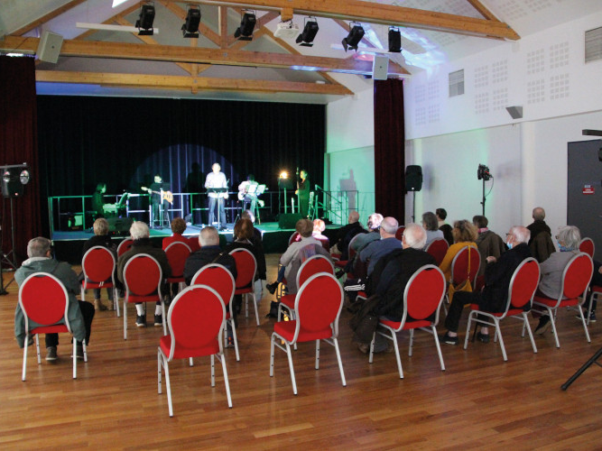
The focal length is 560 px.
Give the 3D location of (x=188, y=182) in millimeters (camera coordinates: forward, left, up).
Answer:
(15732, 3172, 1204)

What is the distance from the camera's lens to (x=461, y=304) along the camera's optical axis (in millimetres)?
5126

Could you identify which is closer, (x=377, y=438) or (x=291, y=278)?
(x=377, y=438)

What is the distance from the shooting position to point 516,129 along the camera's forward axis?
9873mm

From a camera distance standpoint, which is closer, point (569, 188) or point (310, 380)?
point (310, 380)

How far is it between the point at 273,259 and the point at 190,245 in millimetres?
4137

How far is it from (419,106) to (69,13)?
7409mm

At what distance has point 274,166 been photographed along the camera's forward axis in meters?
16.8

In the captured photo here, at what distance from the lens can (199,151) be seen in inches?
627

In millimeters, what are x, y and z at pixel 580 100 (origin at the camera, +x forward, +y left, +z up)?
(8493, -4227, 1888)

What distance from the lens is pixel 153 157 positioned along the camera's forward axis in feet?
50.8

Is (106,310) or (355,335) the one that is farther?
(106,310)

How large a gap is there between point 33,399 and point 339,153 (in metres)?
13.3

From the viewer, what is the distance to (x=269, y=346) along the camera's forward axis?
5162 mm

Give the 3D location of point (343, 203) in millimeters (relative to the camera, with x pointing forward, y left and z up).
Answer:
(16164, -1221, 637)

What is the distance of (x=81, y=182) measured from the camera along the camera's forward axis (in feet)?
48.1

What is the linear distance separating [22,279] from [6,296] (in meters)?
3.96

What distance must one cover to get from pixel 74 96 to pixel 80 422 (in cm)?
1259

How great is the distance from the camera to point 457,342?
5235 mm

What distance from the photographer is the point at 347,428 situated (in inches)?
134

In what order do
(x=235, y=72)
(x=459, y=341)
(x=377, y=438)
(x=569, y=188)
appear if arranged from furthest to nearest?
(x=235, y=72) → (x=569, y=188) → (x=459, y=341) → (x=377, y=438)

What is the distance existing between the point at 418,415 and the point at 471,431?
359 mm

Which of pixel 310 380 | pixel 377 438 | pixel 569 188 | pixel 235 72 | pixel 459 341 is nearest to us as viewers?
pixel 377 438
